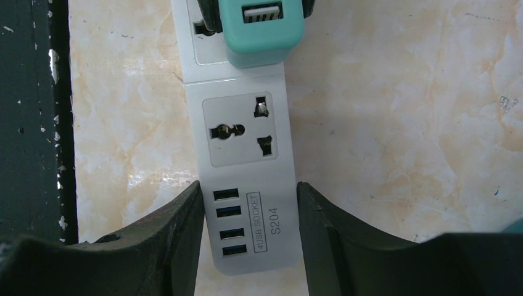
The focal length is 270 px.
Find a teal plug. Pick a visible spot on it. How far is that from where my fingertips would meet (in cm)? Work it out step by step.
Where the fingertips would meet: pixel (254, 186), depth ≈ 14.9 cm
Teal plug: pixel (262, 23), depth ≈ 8.2 cm
Ahead = object depth - fingertip depth = 8.2 - 14.9 = -6.7 cm
Right of the fingertips ≈ 0.4 cm
Down from the fingertips ≈ -6.0 cm
Total distance = √(ahead² + right² + down²) = √((-6.7)² + 0.4² + (-6.0)²) = 9.0 cm
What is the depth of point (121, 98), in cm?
15.6
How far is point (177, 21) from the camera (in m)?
0.122
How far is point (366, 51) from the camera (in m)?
0.158
